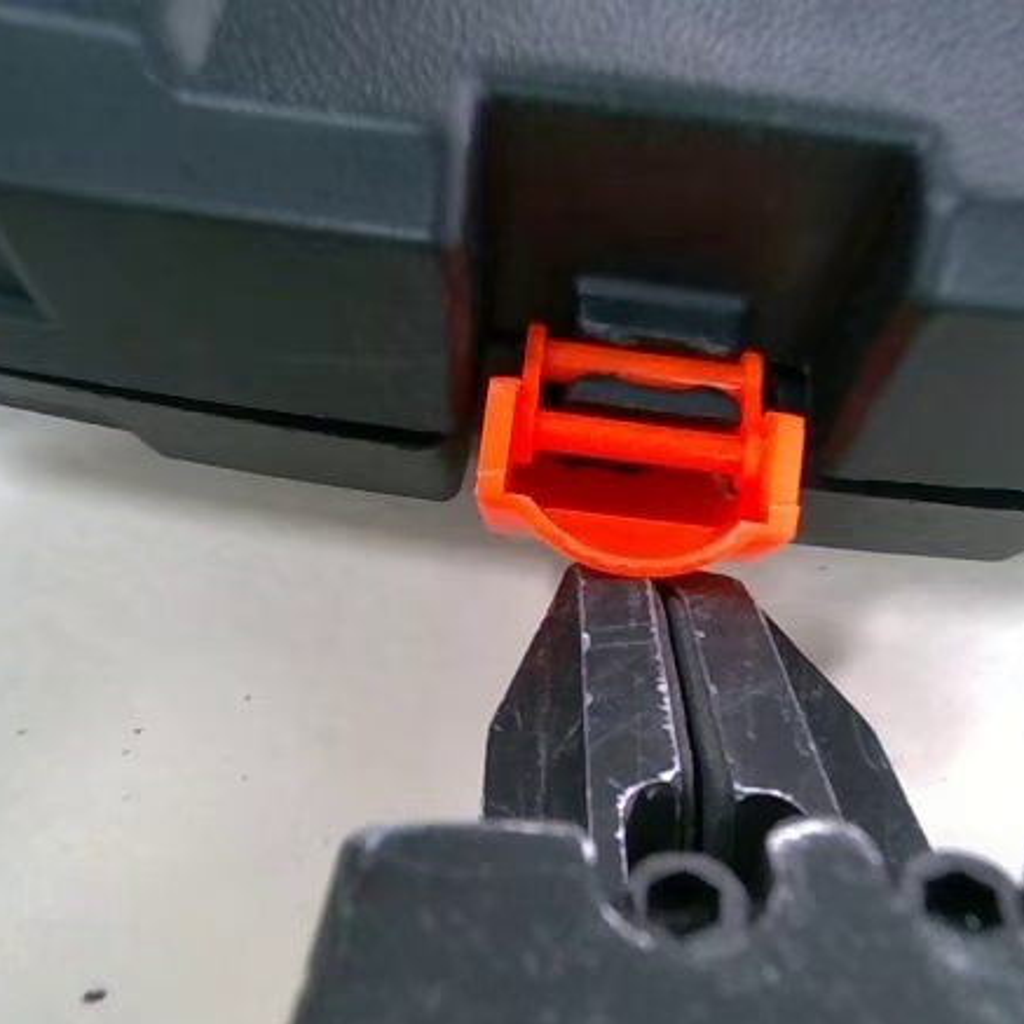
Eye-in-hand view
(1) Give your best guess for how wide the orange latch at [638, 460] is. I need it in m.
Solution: 0.026
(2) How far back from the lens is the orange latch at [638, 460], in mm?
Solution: 79
